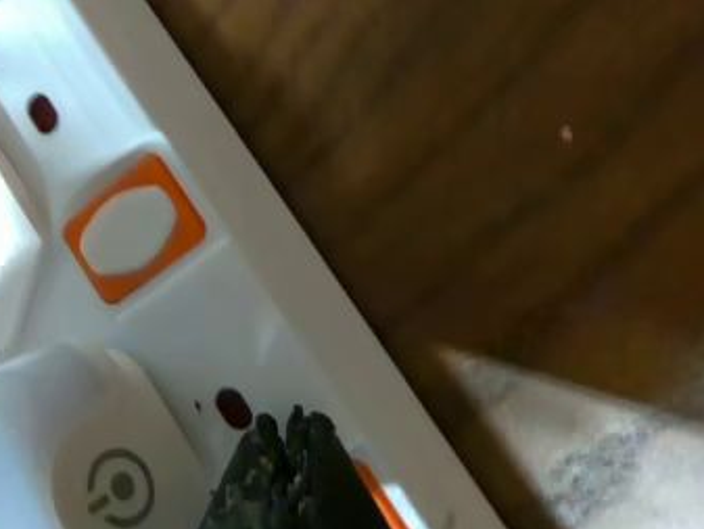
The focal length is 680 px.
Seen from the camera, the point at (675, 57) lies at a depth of 8.3 cm.
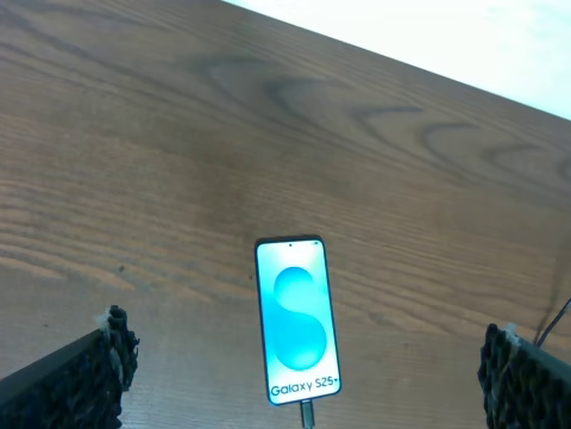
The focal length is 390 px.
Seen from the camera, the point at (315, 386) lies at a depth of 37.9 cm.
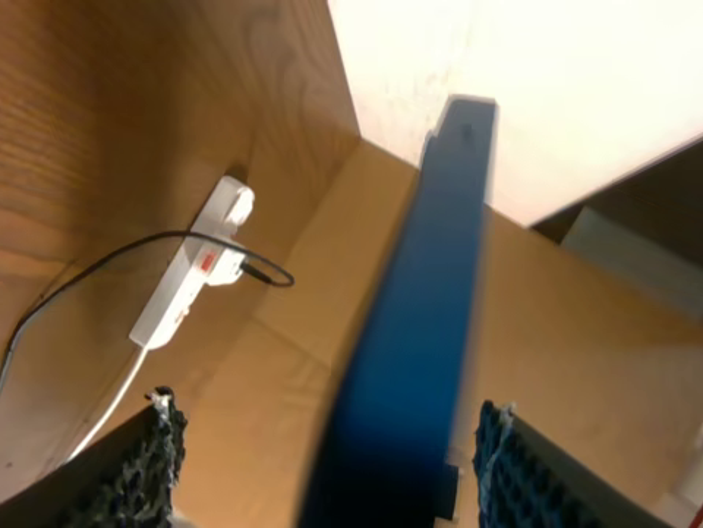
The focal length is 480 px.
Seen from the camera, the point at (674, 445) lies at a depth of 80.8 cm.
